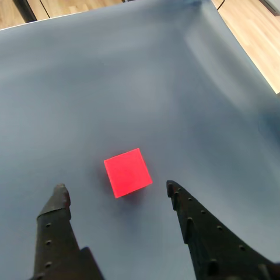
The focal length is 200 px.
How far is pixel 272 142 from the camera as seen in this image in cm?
22.3

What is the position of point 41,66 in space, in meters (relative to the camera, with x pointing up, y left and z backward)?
(0.089, 0.121, -0.252)

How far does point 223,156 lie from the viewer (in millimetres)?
217

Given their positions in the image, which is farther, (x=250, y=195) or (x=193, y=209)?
(x=250, y=195)

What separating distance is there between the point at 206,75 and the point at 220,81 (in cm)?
1.9

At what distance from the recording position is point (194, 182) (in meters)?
0.207

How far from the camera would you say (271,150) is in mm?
220

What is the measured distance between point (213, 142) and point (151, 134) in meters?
0.069

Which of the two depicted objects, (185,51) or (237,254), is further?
(185,51)

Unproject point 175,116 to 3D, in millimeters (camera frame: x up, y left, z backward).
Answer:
(27, -41, -233)

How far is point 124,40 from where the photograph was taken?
0.270 meters

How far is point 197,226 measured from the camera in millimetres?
91

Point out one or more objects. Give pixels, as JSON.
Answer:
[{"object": "red cube", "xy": [127, 172]}, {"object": "desk", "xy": [134, 87]}]

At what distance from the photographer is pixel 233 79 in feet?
0.823

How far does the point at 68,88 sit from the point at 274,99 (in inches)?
9.71

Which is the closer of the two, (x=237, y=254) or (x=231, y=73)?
(x=237, y=254)

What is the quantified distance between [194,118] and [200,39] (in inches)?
4.68

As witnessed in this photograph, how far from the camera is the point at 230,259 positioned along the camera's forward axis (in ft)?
0.232
